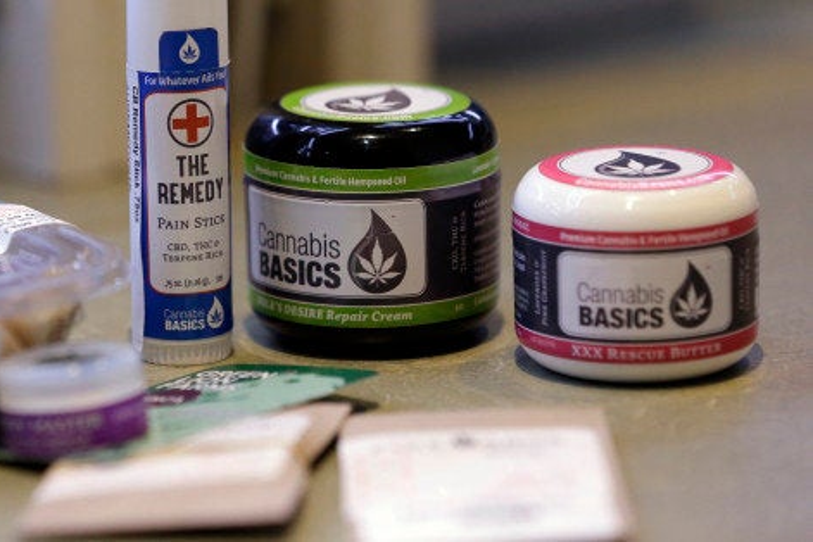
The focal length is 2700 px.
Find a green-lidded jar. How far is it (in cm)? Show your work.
Location: (373, 218)
Endpoints: (363, 352), (380, 83)
Size in the image = sqrt((380 - 363)**2 + (352 - 83)**2) = 270 px
True size ~ 7.2 cm
Depth = focal length * true size / size in the image = 2700 * 7.2 / 270 = 72.0 cm
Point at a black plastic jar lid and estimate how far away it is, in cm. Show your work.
Location: (371, 126)
Endpoints: (249, 128), (492, 125)
Size in the image = sqrt((492 - 249)**2 + (128 - 125)**2) = 243 px
True size ~ 6.5 cm
Depth = focal length * true size / size in the image = 2700 * 6.5 / 243 = 72.2 cm
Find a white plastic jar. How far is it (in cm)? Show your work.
Location: (636, 263)
Endpoints: (513, 256), (756, 271)
Size in the image = sqrt((756 - 513)**2 + (271 - 256)**2) = 243 px
True size ~ 6.2 cm
Depth = focal length * true size / size in the image = 2700 * 6.2 / 243 = 68.9 cm
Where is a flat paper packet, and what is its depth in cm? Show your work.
Location: (192, 478)
Endpoints: (19, 520), (334, 437)
Size in the image = sqrt((334 - 19)**2 + (520 - 437)**2) = 326 px
True size ~ 7.5 cm
Depth = focal length * true size / size in the image = 2700 * 7.5 / 326 = 62.1 cm
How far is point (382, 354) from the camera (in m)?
0.734
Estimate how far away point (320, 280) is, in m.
0.717
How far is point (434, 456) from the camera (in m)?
0.632
